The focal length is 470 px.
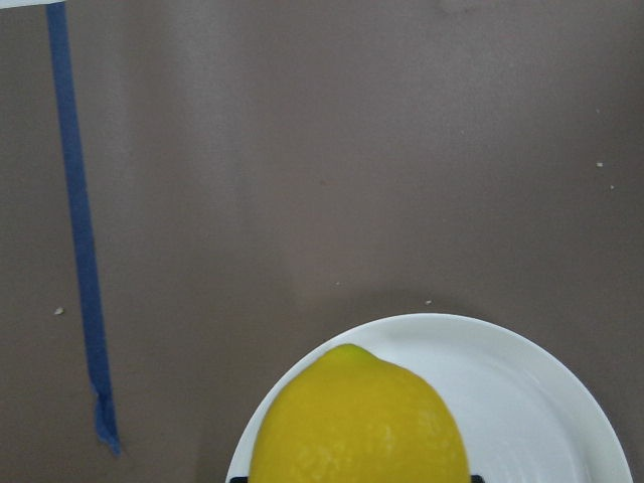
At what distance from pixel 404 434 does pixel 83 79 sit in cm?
22.4

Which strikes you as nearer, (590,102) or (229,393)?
(229,393)

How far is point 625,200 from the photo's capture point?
0.241m

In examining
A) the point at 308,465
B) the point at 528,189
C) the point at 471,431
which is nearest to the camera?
the point at 308,465

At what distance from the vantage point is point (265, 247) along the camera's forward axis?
230mm

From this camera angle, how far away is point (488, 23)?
0.249m

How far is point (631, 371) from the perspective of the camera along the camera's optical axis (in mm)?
230

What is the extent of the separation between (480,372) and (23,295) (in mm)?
220

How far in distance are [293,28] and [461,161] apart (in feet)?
0.366

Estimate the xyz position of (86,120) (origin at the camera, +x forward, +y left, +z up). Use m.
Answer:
(0.234, 0.118, 0.062)

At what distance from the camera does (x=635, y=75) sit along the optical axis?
0.818ft

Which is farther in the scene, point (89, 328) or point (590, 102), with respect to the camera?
point (590, 102)

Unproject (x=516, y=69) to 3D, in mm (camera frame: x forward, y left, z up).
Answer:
(247, -103, 92)

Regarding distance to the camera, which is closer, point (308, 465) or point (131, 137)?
point (308, 465)

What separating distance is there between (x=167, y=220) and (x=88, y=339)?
2.64 inches

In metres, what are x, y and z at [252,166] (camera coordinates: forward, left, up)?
(0.234, 0.035, 0.039)

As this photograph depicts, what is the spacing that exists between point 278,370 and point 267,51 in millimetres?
162

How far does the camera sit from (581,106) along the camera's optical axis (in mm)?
246

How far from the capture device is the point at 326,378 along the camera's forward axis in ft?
0.601

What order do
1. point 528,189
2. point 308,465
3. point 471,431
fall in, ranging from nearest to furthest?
point 308,465
point 471,431
point 528,189

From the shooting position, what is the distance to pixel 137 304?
0.224 meters

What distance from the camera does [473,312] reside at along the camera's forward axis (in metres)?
0.230

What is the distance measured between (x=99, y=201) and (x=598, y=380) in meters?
0.260
